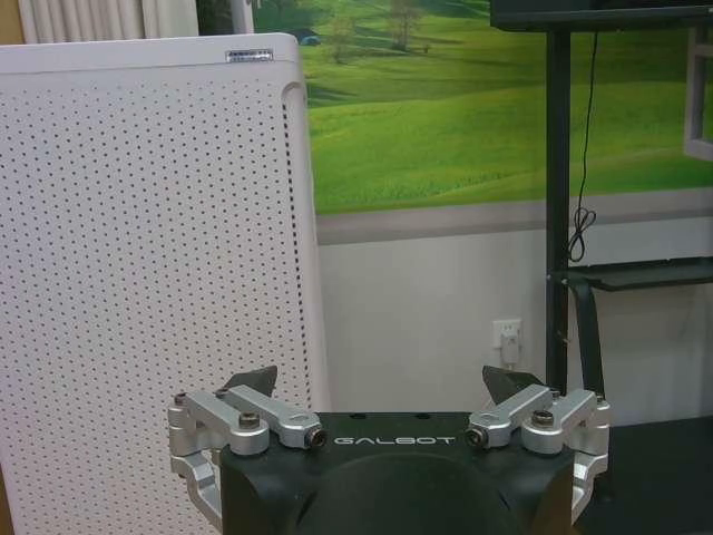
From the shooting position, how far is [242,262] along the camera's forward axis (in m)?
0.702

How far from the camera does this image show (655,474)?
1.088 m

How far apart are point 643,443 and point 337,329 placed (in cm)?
92.3

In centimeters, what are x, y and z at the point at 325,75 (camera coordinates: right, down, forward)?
(-8.8, -52.5, 117.1)

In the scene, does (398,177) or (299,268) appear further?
(398,177)

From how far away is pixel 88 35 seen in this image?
0.965 metres

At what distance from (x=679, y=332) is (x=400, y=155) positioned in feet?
3.302

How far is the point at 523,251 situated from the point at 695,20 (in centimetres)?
64.5

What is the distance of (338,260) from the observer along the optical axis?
1.249 m

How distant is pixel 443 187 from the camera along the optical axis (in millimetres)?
1230

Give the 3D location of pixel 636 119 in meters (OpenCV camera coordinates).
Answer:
(0.781, -0.426, 1.223)

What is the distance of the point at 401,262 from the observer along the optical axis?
1.257 metres

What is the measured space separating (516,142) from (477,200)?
19.1 centimetres

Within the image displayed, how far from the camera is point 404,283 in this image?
1.267m

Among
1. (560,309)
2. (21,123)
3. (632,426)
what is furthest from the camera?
(632,426)

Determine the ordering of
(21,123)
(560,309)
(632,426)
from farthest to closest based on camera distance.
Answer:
(632,426), (560,309), (21,123)

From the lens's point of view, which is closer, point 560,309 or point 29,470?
point 29,470

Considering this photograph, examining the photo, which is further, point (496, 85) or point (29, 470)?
point (496, 85)

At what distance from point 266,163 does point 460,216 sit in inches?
27.90

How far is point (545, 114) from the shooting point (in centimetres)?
121.0

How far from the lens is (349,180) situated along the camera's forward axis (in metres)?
1.215

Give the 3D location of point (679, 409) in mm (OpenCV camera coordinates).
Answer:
(1003, 434, 1362)

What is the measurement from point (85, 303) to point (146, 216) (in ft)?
0.576
